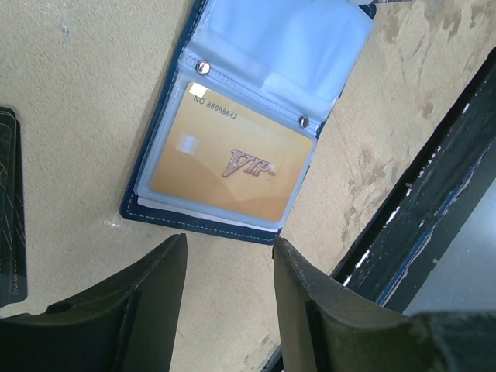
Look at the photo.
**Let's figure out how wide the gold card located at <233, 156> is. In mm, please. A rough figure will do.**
54 mm or so.

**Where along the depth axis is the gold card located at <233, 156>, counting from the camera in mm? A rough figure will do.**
Depth: 174 mm.

